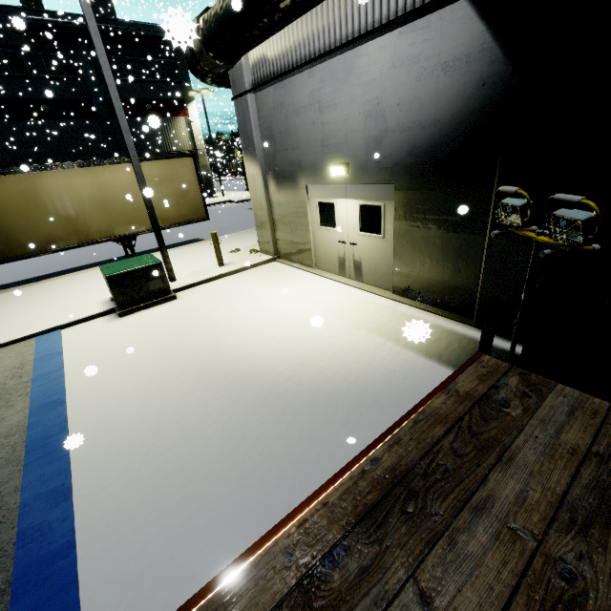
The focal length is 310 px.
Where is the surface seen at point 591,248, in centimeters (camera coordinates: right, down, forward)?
(239, -47, 255)

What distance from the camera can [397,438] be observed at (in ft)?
4.40

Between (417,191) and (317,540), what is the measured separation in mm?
6168

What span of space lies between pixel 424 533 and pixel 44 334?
9332 millimetres

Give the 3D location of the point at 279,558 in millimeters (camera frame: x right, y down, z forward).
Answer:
(-85, 818, 986)

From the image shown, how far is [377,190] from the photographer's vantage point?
6.78m

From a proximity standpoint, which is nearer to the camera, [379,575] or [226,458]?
[379,575]

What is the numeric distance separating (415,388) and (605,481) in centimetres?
351

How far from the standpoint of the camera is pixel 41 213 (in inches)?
413

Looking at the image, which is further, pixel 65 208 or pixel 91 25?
pixel 65 208

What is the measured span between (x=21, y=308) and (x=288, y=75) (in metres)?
9.80

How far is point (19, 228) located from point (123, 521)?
11534mm

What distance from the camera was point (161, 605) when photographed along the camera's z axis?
2.55 m

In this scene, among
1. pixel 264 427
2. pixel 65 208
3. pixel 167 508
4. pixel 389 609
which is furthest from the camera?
pixel 65 208

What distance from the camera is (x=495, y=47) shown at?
4285 millimetres

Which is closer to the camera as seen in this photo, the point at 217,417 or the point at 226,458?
the point at 226,458

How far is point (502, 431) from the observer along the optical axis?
1.32 meters

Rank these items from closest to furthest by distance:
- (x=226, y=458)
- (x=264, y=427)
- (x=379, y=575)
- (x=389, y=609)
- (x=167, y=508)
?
(x=389, y=609) < (x=379, y=575) < (x=167, y=508) < (x=226, y=458) < (x=264, y=427)

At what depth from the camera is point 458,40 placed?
4.60 m

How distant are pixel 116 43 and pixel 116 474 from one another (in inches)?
1407

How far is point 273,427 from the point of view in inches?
163

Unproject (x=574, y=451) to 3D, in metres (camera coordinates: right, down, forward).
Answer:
(1.06, 0.57, 1.21)

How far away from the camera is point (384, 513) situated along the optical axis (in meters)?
1.08
